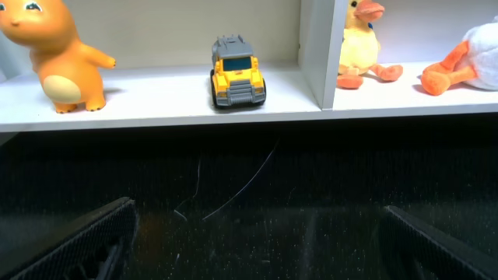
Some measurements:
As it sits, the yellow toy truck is 7.1cm tall.
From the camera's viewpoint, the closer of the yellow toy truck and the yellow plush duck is the yellow toy truck.
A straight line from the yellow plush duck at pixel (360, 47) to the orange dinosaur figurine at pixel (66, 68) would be 37.0cm long.
